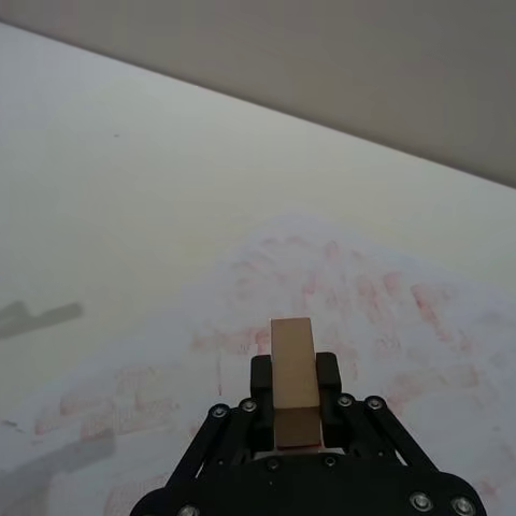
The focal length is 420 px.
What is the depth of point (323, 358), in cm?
16.5
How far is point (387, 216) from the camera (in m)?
0.314
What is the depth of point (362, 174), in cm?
35.5
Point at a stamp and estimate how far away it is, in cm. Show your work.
Location: (294, 378)
Edge pixels: (272, 385), (317, 383)
Span in pixels = sqrt((317 - 272)^2 + (385 - 383)^2) = 45 px
Physical span ≈ 1.7 cm
Distance = focal length * physical span / span in pixels = 420 * 1.7 / 45 = 15.9 cm
